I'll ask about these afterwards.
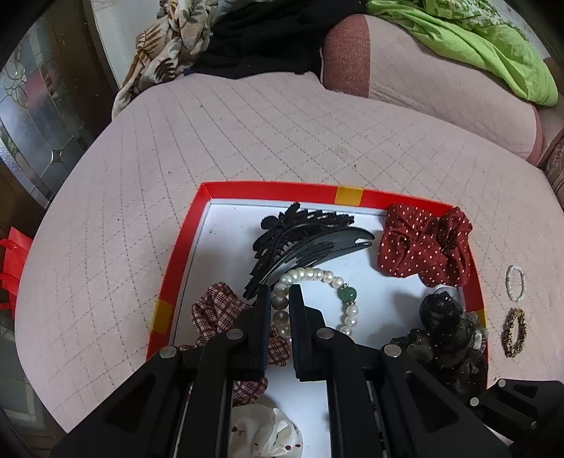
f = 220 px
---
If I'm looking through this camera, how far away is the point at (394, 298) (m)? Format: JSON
{"result_m": 0.156}

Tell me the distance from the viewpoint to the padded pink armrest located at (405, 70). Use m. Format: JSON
{"result_m": 0.313}

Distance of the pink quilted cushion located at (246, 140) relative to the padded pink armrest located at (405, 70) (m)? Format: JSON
{"result_m": 0.399}

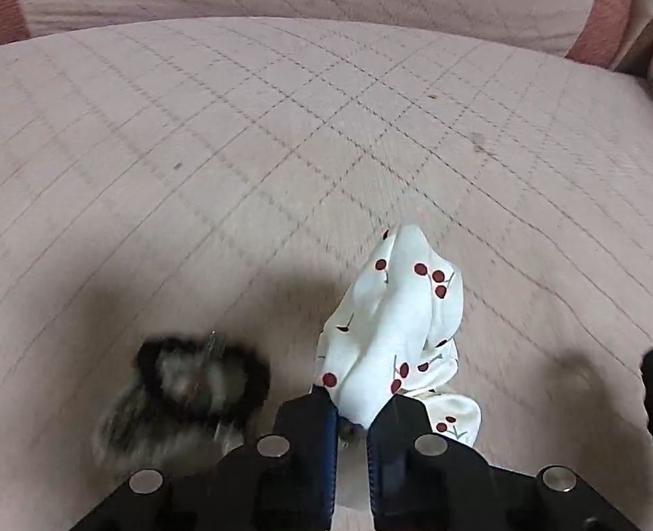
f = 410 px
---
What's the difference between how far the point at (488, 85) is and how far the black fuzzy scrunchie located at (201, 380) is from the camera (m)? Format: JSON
{"result_m": 0.159}

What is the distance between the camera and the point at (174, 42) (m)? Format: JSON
{"result_m": 0.290}

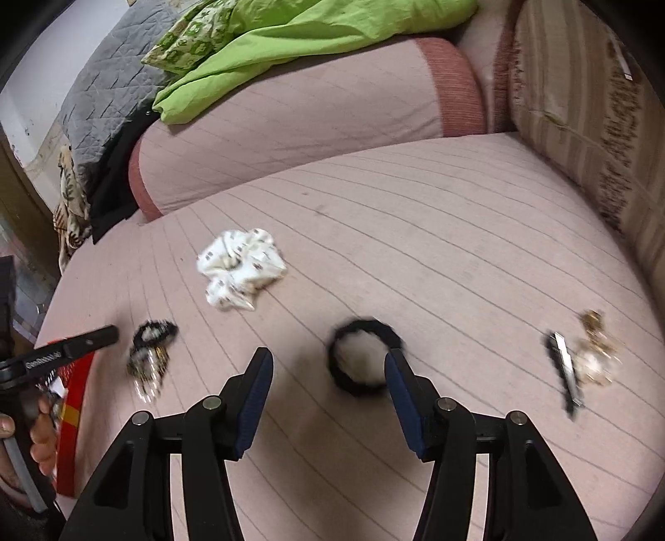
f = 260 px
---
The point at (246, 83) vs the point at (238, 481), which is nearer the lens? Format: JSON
{"result": "point at (238, 481)"}

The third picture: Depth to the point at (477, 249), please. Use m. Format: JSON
{"result_m": 0.198}

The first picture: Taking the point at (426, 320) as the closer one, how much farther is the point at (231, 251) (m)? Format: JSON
{"result_m": 0.069}

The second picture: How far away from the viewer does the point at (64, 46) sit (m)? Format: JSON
{"result_m": 0.278}

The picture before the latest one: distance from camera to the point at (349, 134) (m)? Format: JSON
{"result_m": 0.262}

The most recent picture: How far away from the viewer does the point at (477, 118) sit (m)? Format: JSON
{"result_m": 0.327}

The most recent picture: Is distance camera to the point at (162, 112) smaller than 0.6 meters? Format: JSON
{"result": true}

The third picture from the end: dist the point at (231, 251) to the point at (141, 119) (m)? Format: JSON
{"result_m": 0.402}

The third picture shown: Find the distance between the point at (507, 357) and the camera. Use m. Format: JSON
{"result_m": 0.141}

